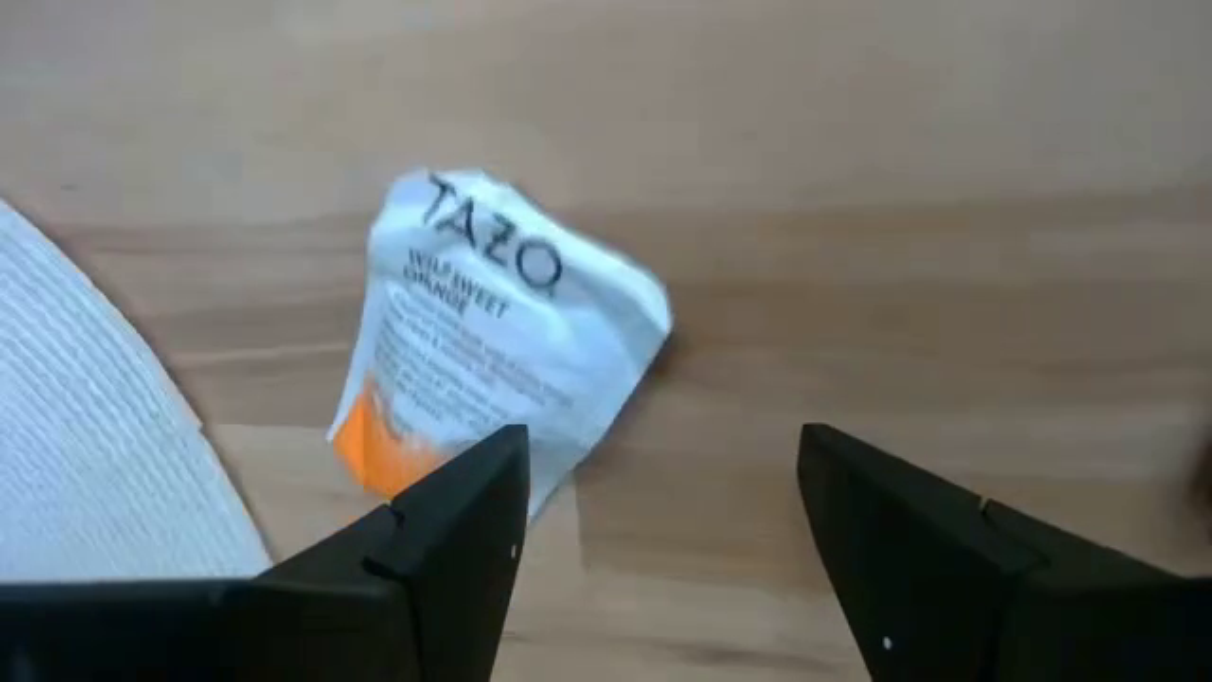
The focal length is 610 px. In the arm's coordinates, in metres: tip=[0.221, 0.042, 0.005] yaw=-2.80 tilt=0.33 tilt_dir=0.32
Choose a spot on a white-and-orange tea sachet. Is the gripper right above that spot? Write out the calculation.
White-and-orange tea sachet: at (504, 360)
Going straight down, the gripper lands at: (693, 413)
Offset right in the picture ≈ -0.037 m
Offset up in the picture ≈ 0.010 m
Picture right, in the arm's axes = (cos(yaw), sin(yaw)) = (cos(-2.80), sin(-2.80)) = (-0.942, -0.335)
Picture up, in the arm's axes = (-sin(yaw), cos(yaw)) = (0.335, -0.942)
Move = offset right · picture right + offset up · picture up = -0.037 · (-0.942, -0.335) + 0.010 · (0.335, -0.942) = (0.038, 0.003) m
New position = tip + move = (0.221, 0.042) + (0.038, 0.003) = (0.259, 0.045) m
Distance to move = √(0.038² + 0.003²) = 0.038 m
Lined up (within 0.02 m)? 0.038 ≥ 0.02, so no
